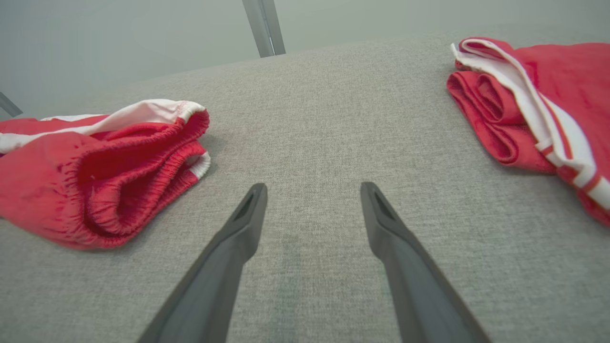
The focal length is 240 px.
Input: Could you estimate how far point column 475, row 173 is from the camera, in inches?
Output: 5.4 inches from the camera.
Input: Depth ordering question: the metal post at column 265, row 25 in front of the waistband at column 119, row 190 relative to the camera?
Output: nope
Input: What's the z-distance of point column 458, row 202 from the camera, in inches?
Output: It's 5.0 inches away.
